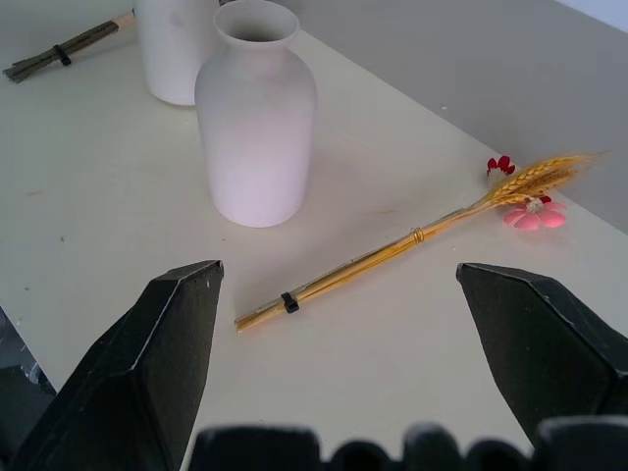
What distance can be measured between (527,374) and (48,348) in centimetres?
26.0

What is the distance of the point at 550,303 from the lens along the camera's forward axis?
7.0 centimetres

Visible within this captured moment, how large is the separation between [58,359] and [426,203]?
29.8cm

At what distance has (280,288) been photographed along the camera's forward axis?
27.7 centimetres

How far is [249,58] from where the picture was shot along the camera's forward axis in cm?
20.7

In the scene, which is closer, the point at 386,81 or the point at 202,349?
the point at 202,349

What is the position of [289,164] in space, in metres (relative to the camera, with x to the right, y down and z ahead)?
(-0.013, -0.046, 0.256)

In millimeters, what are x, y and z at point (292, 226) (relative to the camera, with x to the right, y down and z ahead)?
(-13, -7, 310)

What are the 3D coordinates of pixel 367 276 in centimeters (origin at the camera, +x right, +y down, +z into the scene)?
(4.4, 3.1, 29.2)

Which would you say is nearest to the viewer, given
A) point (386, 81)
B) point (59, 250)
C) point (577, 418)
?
point (577, 418)

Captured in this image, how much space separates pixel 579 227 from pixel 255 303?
1.000ft

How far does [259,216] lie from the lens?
28.9 centimetres

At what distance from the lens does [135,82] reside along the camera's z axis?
1.259ft

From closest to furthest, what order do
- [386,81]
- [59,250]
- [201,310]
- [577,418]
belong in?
[577,418]
[201,310]
[59,250]
[386,81]

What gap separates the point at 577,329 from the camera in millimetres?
65

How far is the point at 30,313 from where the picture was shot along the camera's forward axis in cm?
24.4

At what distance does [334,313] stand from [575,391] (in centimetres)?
21.1

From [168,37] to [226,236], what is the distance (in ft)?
0.56

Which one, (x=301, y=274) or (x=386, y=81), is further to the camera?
(x=386, y=81)

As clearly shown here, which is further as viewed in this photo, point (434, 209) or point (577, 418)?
point (434, 209)

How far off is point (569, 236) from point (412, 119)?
0.624ft

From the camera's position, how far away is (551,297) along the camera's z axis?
71mm

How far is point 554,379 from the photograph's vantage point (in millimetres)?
69
